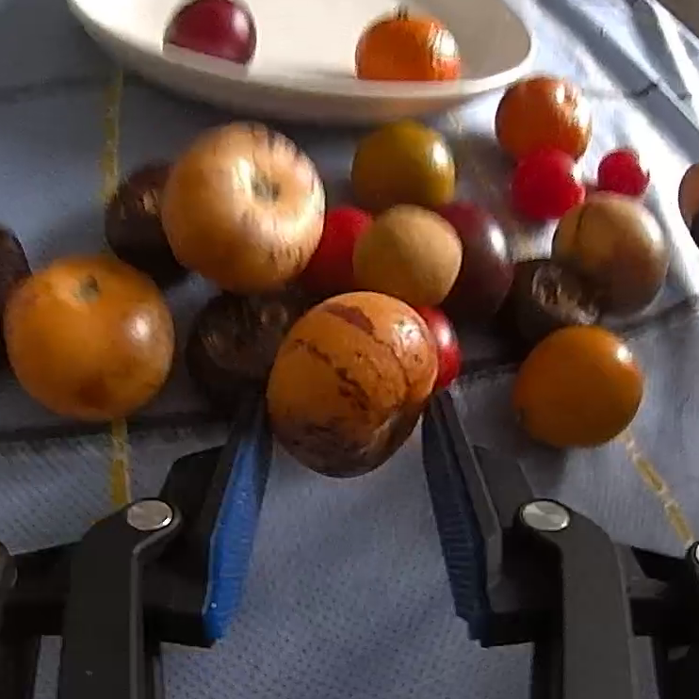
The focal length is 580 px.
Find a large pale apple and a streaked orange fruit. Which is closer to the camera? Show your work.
Large pale apple: pixel (243, 207), depth ≈ 14.4 cm
Streaked orange fruit: pixel (351, 380), depth ≈ 10.5 cm
Comparison: 10.5 < 14.4
Closer to the camera: streaked orange fruit
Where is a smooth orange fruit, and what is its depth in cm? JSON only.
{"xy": [88, 334], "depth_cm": 12.5}
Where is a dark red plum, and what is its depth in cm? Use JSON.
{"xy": [210, 28], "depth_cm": 21.6}
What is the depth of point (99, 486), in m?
0.131
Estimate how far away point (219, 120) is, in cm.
23.8
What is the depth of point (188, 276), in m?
0.180
